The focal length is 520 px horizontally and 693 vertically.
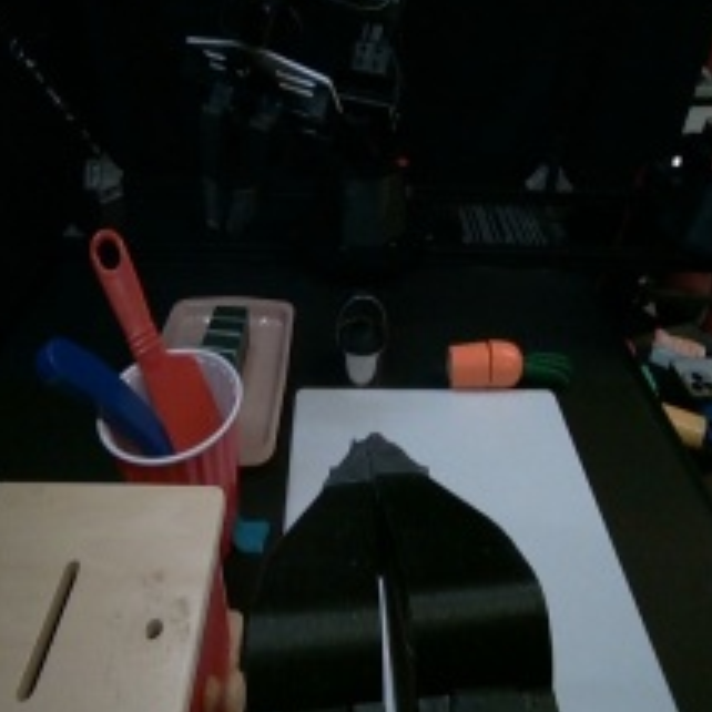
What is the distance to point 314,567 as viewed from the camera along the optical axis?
0.086m

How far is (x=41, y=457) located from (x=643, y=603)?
1.772ft

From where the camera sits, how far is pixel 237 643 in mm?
73

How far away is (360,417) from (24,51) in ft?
1.965

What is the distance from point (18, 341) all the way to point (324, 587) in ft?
2.159

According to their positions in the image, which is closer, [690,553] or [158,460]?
[158,460]

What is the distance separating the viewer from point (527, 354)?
597 mm

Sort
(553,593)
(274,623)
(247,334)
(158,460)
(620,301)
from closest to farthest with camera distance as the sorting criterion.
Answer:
1. (274,623)
2. (158,460)
3. (553,593)
4. (247,334)
5. (620,301)

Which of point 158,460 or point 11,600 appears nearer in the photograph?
point 11,600

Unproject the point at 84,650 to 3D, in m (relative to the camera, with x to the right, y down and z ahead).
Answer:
(-0.129, 0.105, 0.237)

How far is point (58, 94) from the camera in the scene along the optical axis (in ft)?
2.523

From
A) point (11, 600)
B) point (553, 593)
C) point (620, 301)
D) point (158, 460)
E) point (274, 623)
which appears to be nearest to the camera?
point (274, 623)

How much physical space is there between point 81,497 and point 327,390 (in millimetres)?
283

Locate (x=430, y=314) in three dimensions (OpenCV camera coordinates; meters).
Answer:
(0.094, -0.039, 0.646)

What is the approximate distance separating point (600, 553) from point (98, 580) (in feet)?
1.235

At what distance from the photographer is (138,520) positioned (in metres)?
0.288

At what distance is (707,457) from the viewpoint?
0.714 m

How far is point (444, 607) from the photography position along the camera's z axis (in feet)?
0.233

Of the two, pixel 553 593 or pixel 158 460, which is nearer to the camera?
pixel 158 460

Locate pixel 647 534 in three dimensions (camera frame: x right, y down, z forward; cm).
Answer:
(25.2, 11.6, 43.6)

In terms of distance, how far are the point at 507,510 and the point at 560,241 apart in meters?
0.440

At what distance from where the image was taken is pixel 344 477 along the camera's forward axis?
11.7cm

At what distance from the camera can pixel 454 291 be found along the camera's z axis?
26.76 inches
